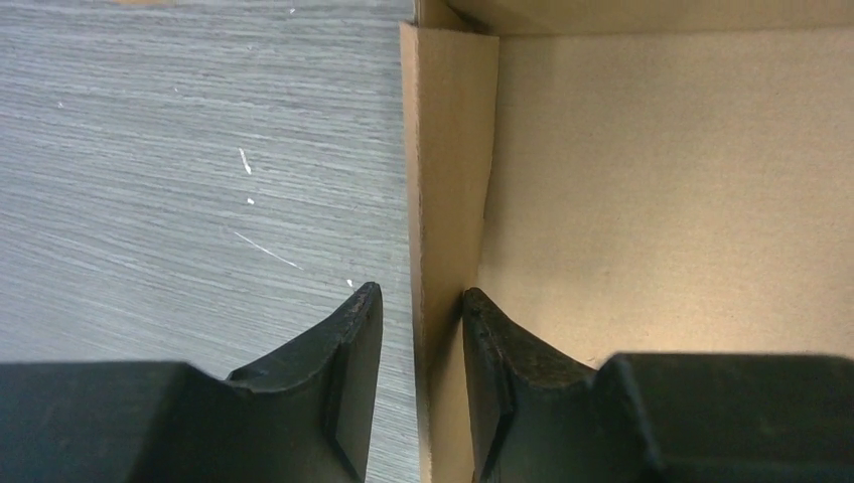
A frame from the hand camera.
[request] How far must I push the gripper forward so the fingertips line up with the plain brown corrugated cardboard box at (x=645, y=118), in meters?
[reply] 0.032
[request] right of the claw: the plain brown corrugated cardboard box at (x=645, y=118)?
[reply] Yes.
